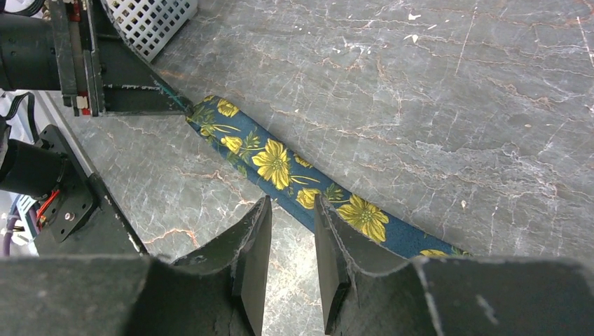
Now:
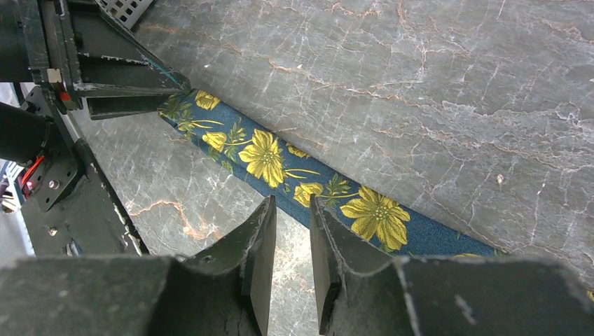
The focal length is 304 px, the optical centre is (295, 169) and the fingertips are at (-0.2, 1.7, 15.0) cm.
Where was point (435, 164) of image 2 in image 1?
[412, 192]
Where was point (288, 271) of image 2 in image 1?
[292, 287]
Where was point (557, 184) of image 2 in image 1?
[506, 207]
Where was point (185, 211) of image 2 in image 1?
[198, 238]
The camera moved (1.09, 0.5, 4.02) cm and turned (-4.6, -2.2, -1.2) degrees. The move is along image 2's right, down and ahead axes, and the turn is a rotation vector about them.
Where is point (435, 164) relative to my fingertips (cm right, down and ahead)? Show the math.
In image 1: (412, 192)
Lens distortion: small
With the camera's turn undone = (412, 192) rotated by (4.6, 2.2, 1.2) degrees = (425, 170)
Shift in x = 425 − 435 = -10 px
Pixels from centre = 425 − 295 = 130 px
Depth = (focal length × move right − pixels from centre × move ahead) ÷ shift = (304 × 1.09 − 130 × 4.02) ÷ (-10) = (331.36 − 522.6) ÷ (-10) = -191.24 ÷ (-10) = 19.1 cm
Right of the camera = (x − centre x) × depth ÷ focal length = (435 − 295) × 19.1 ÷ 304 = 8.8 cm
Down from the camera = (y − centre y) × depth ÷ focal length = (164 − 169) × 19.1 ÷ 304 = -0.3 cm
Offset = (right, down, depth) − fingertips = (8.8, -0.3, 19.1) − (-0.2, 1.7, 15.0) = (9.0, -2.0, 4.1) cm
If I closed now, would that point be between the fingertips? no
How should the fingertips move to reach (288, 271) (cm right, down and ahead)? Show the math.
In image 1: (292, 287)
Lens distortion: small, but there's too little parallax to triangulate reliably
Estimated depth ≈ 21.4 cm
Right of the camera = (x − centre x) × depth ÷ focal length = (288 − 295) × 21.4 ÷ 304 = -0.5 cm
Down from the camera = (y − centre y) × depth ÷ focal length = (271 − 169) × 21.4 ÷ 304 = 7.2 cm
Offset = (right, down, depth) − fingertips = (-0.5, 7.2, 21.4) − (-0.2, 1.7, 15.0) = (-0.3, 5.5, 6.4) cm
If I closed now, would that point be between the fingertips? no
